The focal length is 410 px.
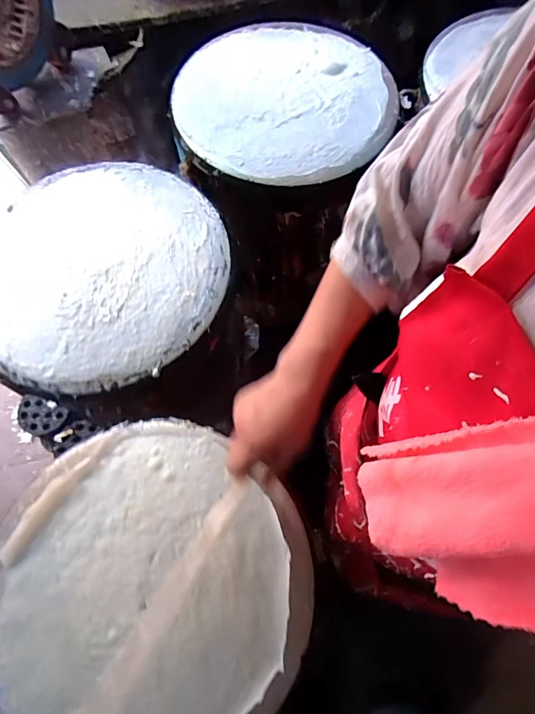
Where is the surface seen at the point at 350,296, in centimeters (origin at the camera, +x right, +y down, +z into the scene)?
(8.2, -5.7, 40.0)

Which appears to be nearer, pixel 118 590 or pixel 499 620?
pixel 499 620

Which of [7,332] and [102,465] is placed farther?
[7,332]

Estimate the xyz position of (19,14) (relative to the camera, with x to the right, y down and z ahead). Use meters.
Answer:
(-0.363, -0.505, 0.693)

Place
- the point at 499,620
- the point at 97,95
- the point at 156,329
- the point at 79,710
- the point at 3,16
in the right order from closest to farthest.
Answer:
the point at 499,620
the point at 79,710
the point at 156,329
the point at 3,16
the point at 97,95

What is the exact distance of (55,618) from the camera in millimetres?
455

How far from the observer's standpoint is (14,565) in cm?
48.1

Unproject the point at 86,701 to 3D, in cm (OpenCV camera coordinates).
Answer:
(-18.5, 35.9, 42.1)

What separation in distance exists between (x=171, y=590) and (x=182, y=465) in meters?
0.16

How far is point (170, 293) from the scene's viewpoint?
1.957 feet

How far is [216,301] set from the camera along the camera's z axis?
59.4 centimetres

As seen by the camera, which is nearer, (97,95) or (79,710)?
(79,710)

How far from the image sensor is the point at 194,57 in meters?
0.78

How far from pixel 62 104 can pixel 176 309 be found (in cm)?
44.0

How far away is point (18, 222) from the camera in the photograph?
66.2 cm

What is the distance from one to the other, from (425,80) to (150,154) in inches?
20.26

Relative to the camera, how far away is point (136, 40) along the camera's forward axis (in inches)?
33.19

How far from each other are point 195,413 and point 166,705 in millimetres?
524

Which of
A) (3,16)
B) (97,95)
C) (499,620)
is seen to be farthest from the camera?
(97,95)

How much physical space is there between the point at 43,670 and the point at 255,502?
281 mm

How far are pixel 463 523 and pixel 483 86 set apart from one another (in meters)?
0.27

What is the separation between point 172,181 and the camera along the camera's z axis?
0.69 m

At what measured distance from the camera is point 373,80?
0.75m
